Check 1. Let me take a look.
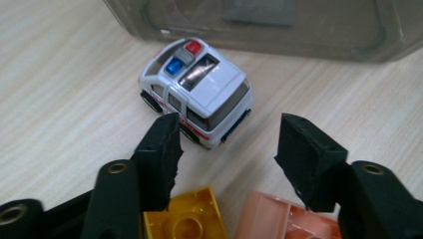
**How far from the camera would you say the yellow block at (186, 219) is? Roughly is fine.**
about 9 centimetres

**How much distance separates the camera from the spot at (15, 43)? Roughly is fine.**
about 15 centimetres

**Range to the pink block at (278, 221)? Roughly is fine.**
about 9 centimetres

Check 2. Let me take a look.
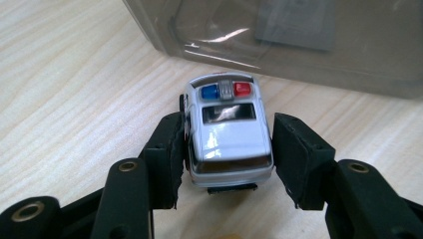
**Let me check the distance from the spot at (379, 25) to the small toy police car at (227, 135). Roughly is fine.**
about 14 centimetres

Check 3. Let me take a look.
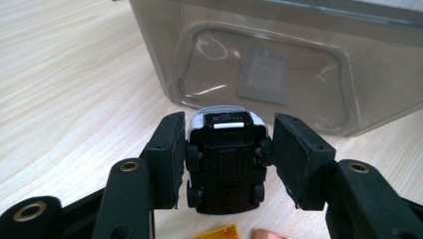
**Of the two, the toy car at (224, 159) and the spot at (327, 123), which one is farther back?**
the spot at (327, 123)

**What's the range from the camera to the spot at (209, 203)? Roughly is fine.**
about 11 centimetres

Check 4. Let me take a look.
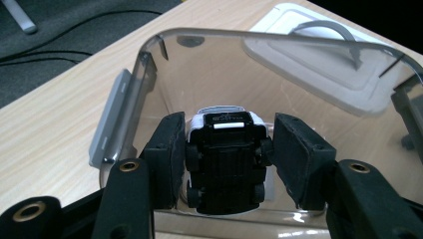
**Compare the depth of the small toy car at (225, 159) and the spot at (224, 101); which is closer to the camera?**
the small toy car at (225, 159)

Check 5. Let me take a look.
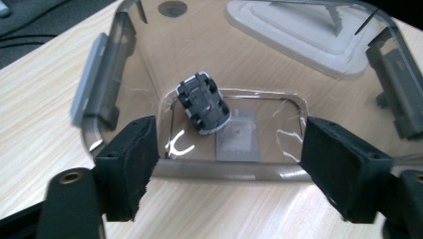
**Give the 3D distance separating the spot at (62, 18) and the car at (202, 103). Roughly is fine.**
about 141 centimetres

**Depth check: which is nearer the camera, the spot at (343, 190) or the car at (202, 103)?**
the spot at (343, 190)

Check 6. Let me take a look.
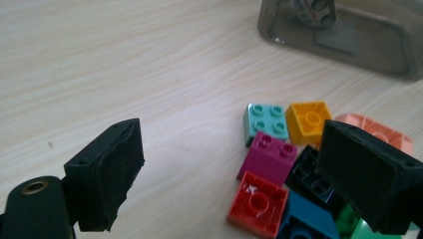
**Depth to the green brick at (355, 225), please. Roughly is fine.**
about 14 centimetres

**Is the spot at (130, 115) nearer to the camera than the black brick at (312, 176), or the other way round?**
the black brick at (312, 176)

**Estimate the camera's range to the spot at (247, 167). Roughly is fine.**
about 16 centimetres

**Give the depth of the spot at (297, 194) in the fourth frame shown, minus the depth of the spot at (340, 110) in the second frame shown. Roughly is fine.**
-5 centimetres

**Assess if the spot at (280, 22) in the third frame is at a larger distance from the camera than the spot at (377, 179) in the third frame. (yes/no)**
yes

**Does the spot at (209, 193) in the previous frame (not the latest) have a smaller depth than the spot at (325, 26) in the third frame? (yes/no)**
no

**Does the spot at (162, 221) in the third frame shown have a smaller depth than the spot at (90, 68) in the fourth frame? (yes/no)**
yes

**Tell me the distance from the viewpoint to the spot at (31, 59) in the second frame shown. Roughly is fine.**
about 15 centimetres

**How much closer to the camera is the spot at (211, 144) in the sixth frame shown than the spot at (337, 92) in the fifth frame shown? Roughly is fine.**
12 centimetres

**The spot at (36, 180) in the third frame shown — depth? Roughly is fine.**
about 17 centimetres

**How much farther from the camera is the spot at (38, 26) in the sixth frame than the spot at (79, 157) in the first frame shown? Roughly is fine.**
13 centimetres

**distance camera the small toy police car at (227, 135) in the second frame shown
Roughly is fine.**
about 9 centimetres

